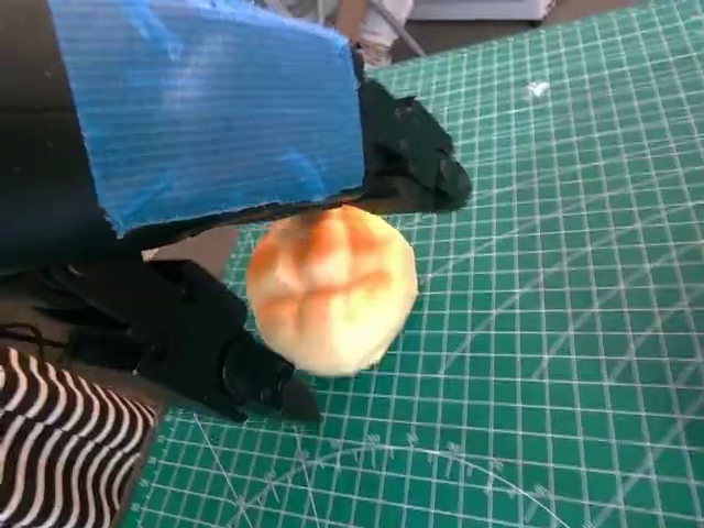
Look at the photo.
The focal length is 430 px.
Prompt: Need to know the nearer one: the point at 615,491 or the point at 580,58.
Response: Between the point at 580,58 and the point at 615,491, the nearer to the camera turns out to be the point at 615,491.

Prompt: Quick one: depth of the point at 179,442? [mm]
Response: The point at 179,442 lies at roughly 200 millimetres from the camera.

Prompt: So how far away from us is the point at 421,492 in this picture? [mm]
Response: In camera coordinates, the point at 421,492 has a depth of 153 millimetres.

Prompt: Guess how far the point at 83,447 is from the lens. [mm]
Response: The point at 83,447 appears at a camera distance of 472 millimetres.

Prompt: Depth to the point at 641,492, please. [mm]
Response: Along the camera's viewing axis, the point at 641,492 is 131 millimetres out.

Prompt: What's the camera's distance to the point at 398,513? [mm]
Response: The estimated depth of the point at 398,513 from the camera is 152 millimetres.

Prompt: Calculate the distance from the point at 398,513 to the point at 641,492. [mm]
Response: Between the point at 398,513 and the point at 641,492, the distance is 78 millimetres.

